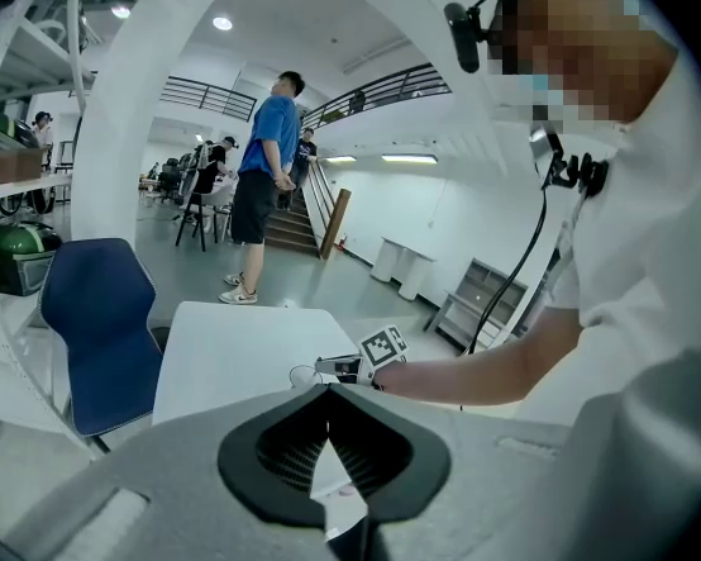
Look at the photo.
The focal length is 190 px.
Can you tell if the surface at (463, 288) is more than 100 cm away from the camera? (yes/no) Yes
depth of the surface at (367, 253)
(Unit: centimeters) 438 cm, roughly.
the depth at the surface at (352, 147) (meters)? About 4.24 m from the camera.
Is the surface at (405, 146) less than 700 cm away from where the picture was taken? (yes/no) Yes
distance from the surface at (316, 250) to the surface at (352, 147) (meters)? Roughly 2.88 m in a straight line.
